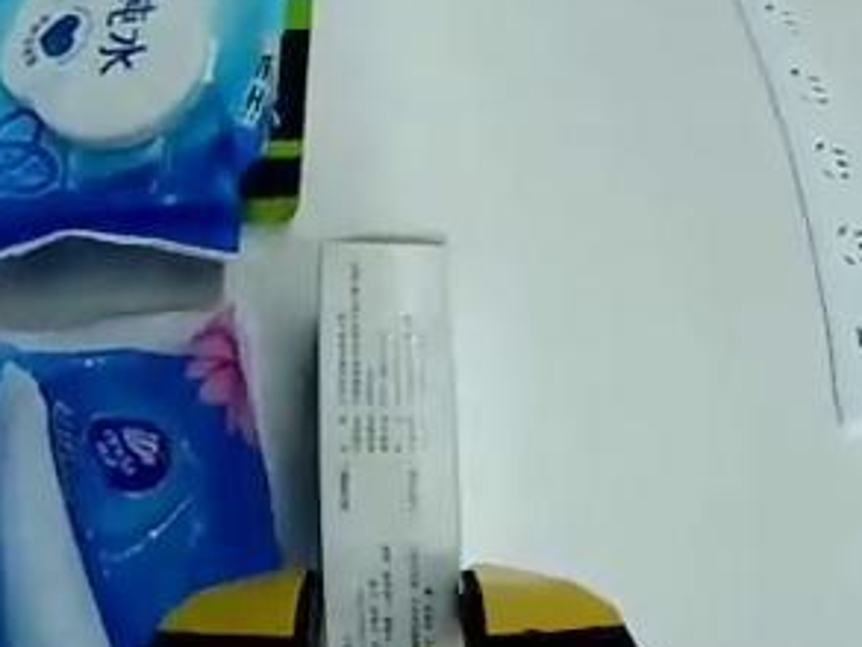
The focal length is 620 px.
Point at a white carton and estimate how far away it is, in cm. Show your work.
Position in the image: (383, 333)
Edge pixels: (323, 515), (458, 511)
Size in pixels = √((458 - 323)² + (515 - 511)²) = 135 px
Actual size ≈ 2.6 cm
Distance from the camera = focal length · actual size / size in pixels = 620 · 2.6 / 135 = 11.9 cm
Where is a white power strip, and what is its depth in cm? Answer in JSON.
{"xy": [810, 98], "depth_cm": 24.3}
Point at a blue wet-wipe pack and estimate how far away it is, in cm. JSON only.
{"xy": [110, 77], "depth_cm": 15.4}
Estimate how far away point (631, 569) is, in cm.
17.7
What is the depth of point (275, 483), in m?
0.17
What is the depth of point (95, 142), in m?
0.15
